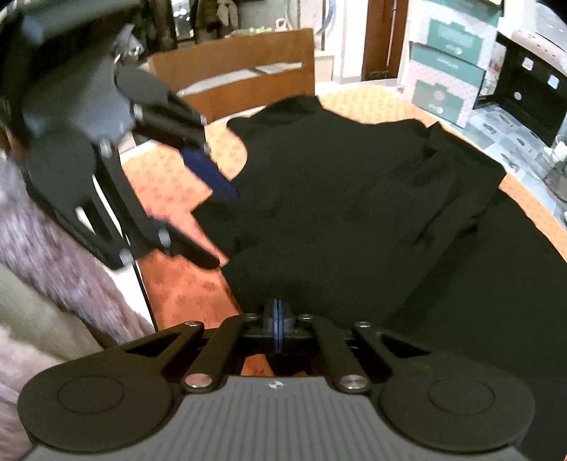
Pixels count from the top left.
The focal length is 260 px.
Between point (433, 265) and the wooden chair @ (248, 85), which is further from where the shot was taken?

Of the wooden chair @ (248, 85) and point (433, 265), the more remote from the camera is the wooden chair @ (248, 85).

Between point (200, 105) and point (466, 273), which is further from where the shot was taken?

Of point (466, 273) and point (200, 105), the more remote from the camera is point (200, 105).

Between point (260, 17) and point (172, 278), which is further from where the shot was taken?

Of point (172, 278) and point (260, 17), the more remote from the camera is point (260, 17).

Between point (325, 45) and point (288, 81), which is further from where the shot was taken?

Of point (288, 81) and point (325, 45), the more remote from the camera is point (325, 45).

